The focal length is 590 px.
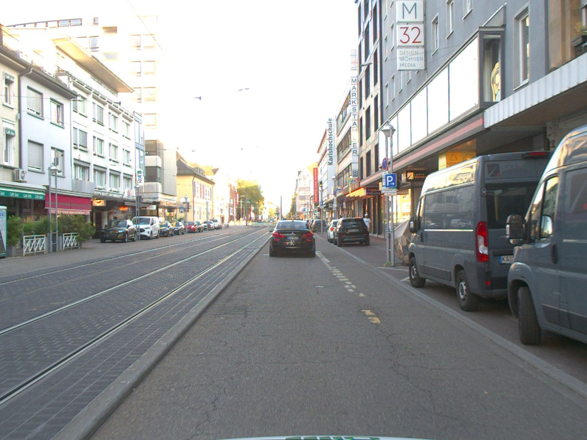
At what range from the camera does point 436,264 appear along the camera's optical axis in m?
11.4

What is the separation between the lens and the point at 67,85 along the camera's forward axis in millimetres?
44562

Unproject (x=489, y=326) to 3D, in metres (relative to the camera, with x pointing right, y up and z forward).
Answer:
(2.79, -1.45, 8.39)

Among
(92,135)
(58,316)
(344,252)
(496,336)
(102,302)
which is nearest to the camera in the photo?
(496,336)

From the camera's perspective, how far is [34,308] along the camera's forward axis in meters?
10.1

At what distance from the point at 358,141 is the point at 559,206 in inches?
1955

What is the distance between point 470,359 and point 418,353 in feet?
1.86

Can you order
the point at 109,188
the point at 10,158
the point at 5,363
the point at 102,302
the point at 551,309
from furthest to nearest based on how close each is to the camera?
the point at 109,188, the point at 10,158, the point at 102,302, the point at 551,309, the point at 5,363

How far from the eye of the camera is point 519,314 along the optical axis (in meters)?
7.65

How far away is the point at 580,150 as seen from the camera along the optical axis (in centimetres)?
591

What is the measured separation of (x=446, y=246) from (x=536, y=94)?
3754 mm

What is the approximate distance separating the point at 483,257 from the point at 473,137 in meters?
8.00

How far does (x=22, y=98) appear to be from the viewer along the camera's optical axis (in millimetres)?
36448

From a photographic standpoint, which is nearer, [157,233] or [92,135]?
[92,135]

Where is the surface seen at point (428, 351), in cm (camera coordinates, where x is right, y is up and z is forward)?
(159, -148, 694)

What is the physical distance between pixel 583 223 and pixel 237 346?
13.2ft

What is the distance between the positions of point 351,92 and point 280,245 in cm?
3511

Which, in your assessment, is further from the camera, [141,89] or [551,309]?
[141,89]

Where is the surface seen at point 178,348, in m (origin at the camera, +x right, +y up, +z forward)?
(-1.36, -1.44, 6.99)

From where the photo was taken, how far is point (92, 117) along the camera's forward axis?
163ft

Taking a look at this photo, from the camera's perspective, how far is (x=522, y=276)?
7.33 meters

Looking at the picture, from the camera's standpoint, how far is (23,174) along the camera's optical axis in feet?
116

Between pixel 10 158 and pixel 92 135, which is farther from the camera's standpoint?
pixel 92 135
